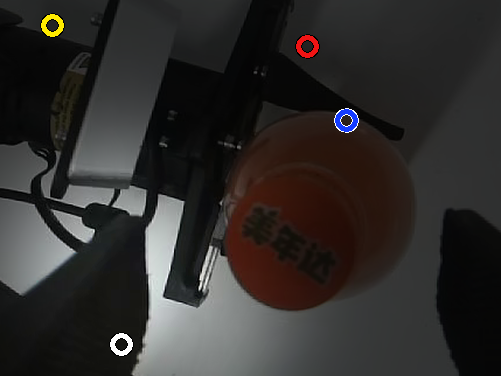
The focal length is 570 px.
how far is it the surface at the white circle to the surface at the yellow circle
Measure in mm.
323 mm

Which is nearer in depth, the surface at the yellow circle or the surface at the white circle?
The surface at the white circle

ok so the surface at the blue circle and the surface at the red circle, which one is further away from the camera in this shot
The surface at the red circle

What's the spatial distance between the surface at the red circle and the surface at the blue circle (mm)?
178 mm

